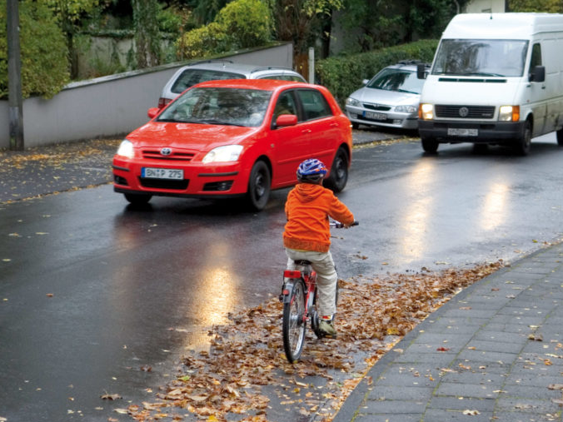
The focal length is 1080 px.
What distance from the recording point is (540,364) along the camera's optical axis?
695cm

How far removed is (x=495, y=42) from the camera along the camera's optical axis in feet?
70.5

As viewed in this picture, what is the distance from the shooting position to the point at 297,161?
48.7 feet

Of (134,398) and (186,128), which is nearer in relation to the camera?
(134,398)

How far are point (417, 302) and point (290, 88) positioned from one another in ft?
21.6

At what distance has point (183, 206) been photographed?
14.3 metres

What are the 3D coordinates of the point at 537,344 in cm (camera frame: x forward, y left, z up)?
(747, -177, -92)

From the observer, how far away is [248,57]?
89.8 feet

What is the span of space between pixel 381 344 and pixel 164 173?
586 centimetres

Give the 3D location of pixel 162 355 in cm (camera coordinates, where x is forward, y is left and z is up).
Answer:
(739, 81, -99)

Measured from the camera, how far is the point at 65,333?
25.7 feet

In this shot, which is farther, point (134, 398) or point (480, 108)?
point (480, 108)

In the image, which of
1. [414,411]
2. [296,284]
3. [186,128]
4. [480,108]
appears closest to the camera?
[414,411]

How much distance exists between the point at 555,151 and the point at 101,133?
31.3ft

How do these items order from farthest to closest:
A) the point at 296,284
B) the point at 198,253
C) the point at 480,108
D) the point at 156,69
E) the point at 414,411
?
the point at 156,69, the point at 480,108, the point at 198,253, the point at 296,284, the point at 414,411

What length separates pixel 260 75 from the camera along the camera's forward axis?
19.6 metres

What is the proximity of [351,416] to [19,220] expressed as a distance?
7.56 meters

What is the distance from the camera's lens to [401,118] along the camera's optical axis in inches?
1010

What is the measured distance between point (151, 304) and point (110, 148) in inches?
488

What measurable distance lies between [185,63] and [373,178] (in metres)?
9.03

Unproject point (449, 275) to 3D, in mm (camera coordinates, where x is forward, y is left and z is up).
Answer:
(10375, -1615, -617)

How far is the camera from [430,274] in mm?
10413
